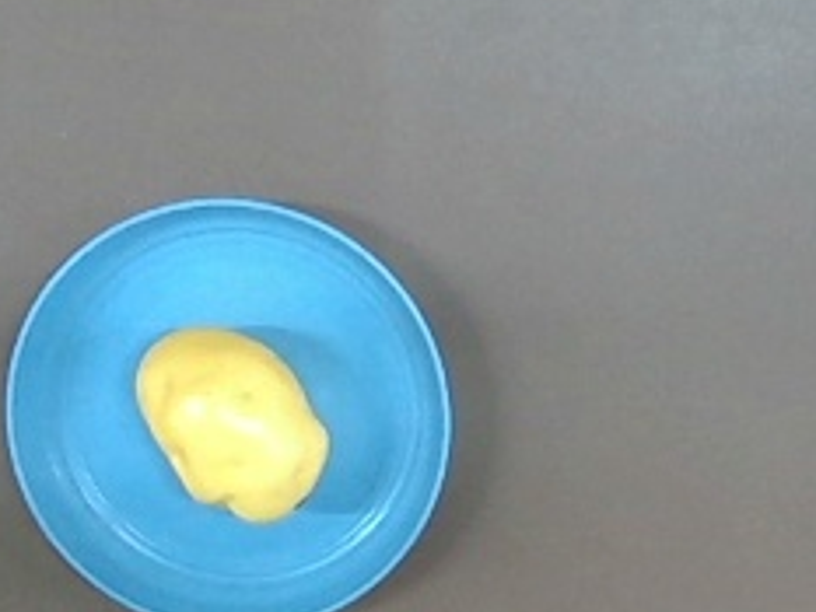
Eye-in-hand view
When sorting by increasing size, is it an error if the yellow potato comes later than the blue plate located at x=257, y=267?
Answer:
yes
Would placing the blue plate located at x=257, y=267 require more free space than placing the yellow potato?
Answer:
yes
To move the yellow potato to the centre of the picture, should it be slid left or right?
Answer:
right
